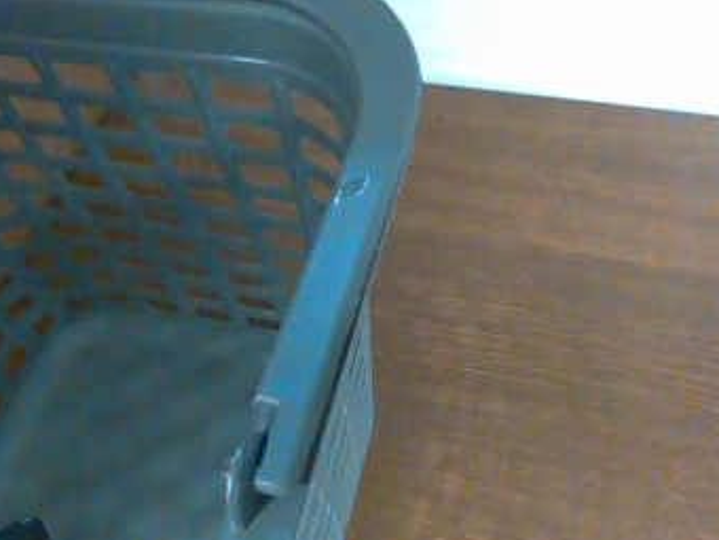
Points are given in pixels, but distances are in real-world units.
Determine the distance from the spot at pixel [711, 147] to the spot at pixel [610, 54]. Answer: approximately 106 mm
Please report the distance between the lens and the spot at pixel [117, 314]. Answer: approximately 462 mm
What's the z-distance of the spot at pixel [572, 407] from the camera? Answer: approximately 428 mm
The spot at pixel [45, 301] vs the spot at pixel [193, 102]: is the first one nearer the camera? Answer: no
